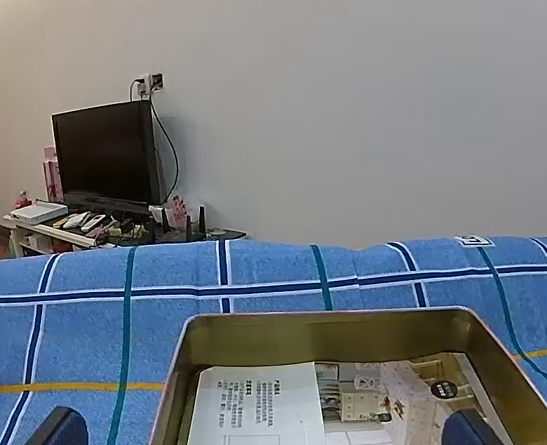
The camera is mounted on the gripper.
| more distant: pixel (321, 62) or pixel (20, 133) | pixel (20, 133) |
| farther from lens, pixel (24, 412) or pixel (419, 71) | pixel (419, 71) |
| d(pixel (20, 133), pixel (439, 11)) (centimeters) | 276 |
